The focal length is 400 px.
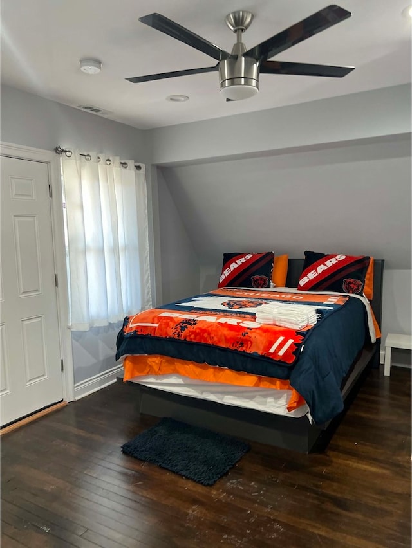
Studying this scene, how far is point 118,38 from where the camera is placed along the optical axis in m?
2.17

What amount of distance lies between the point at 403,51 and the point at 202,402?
2.55m

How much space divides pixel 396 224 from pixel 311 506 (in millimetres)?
2665

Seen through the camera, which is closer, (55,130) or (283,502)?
(283,502)

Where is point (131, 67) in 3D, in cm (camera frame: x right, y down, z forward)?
(-48, -132, 256)

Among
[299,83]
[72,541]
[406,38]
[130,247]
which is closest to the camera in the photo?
[72,541]

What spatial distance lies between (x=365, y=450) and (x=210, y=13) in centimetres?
262

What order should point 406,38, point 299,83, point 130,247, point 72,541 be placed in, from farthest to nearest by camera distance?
point 130,247, point 299,83, point 406,38, point 72,541

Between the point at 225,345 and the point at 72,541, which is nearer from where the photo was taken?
the point at 72,541

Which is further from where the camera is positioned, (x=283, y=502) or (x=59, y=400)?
(x=59, y=400)

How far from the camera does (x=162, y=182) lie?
446cm

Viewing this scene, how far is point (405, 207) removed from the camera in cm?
357

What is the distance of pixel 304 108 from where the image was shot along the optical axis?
11.1 feet

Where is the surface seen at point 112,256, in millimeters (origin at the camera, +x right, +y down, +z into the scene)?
(-848, -154, 3631)

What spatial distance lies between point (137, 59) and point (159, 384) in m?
2.13

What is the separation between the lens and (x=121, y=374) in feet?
12.5

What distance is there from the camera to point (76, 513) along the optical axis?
2021 mm

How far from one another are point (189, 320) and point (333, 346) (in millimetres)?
958

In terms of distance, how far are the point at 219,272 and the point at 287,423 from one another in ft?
9.27

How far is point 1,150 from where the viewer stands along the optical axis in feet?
9.18

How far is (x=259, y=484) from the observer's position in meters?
2.20

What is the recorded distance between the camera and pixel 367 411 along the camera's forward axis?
118 inches

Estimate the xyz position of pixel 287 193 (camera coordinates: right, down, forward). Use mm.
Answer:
(809, -803, 3984)
